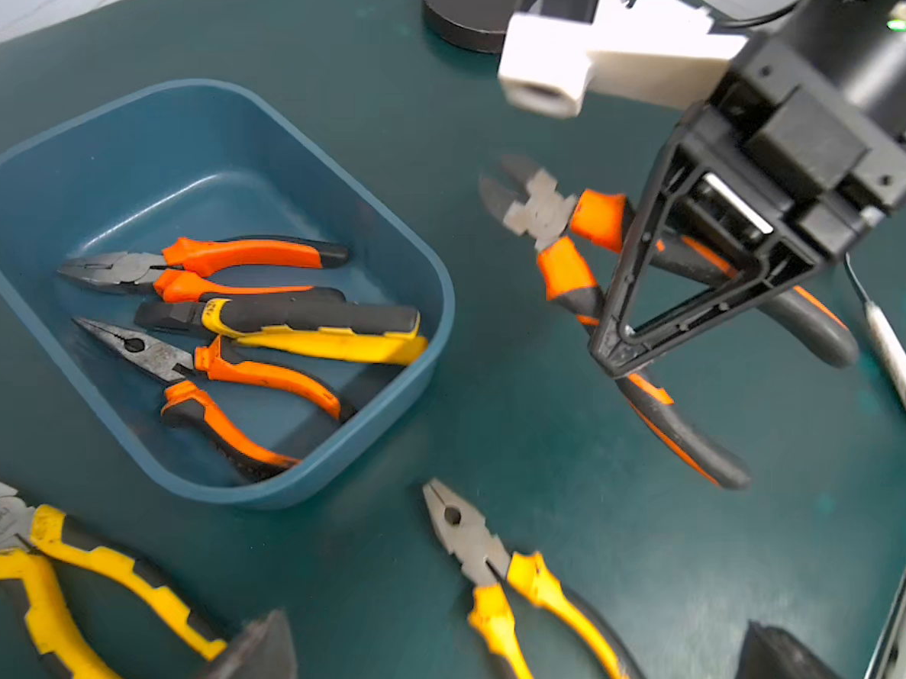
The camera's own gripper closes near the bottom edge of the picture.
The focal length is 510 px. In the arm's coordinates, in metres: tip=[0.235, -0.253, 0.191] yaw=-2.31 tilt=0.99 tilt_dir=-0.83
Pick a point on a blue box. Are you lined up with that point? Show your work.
Blue box: at (182, 162)
Where the gripper would land if lowered straight down: (468, 670)
Offset right in the picture ≈ -0.202 m
Offset up in the picture ≈ 0.278 m
Picture right, in the arm's axes = (cos(yaw), sin(yaw)) = (cos(-2.31), sin(-2.31)) = (-0.674, -0.739)
Picture up, in the arm's axes = (-sin(yaw), cos(yaw)) = (0.739, -0.674)
Move = offset right · picture right + offset up · picture up = -0.202 · (-0.674, -0.739) + 0.278 · (0.739, -0.674) = (0.342, -0.038) m
New position = tip + move = (0.235, -0.253) + (0.342, -0.038) = (0.577, -0.291) m
Distance to move = √(0.342² + (-0.038)²) = 0.344 m
Lined up (within 0.02 m)? 0.344 ≥ 0.02, so no
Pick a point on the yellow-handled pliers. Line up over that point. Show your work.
Yellow-handled pliers: at (24, 534)
Where the gripper would land if lowered straight down: (468, 670)
Offset right in the picture ≈ -0.210 m
Offset up in the picture ≈ 0.052 m
Picture right, in the arm's axes = (cos(yaw), sin(yaw)) = (cos(-2.31), sin(-2.31)) = (-0.674, -0.739)
Picture up, in the arm's axes = (-sin(yaw), cos(yaw)) = (0.739, -0.674)
Move = offset right · picture right + offset up · picture up = -0.210 · (-0.674, -0.739) + 0.052 · (0.739, -0.674) = (0.180, 0.120) m
New position = tip + move = (0.235, -0.253) + (0.180, 0.120) = (0.415, -0.133) m
Distance to move = √(0.180² + 0.120²) = 0.216 m
Already lined up (within 0.02 m)? 0.216 ≥ 0.02, so no
